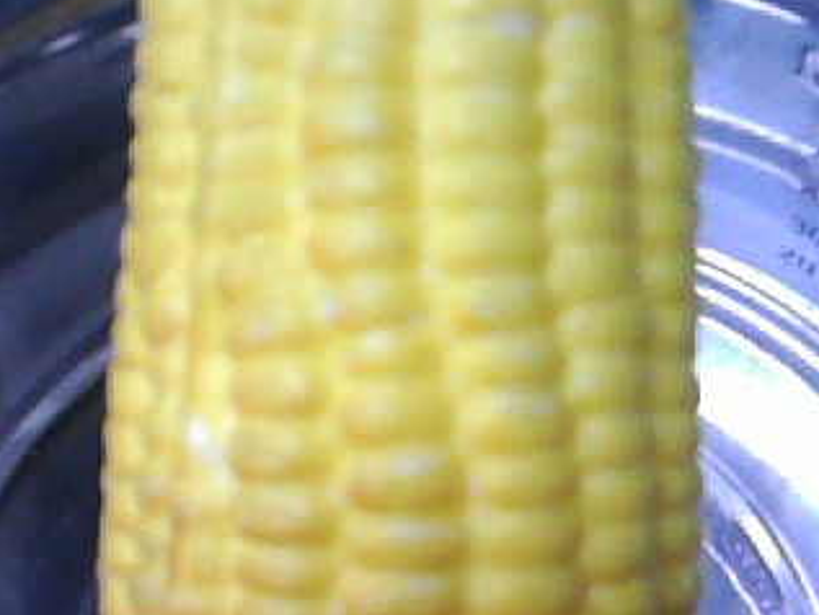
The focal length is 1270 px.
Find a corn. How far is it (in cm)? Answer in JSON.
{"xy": [404, 487], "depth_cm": 8.0}
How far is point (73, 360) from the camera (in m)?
0.237
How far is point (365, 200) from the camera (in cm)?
8.0
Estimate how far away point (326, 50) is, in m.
0.081
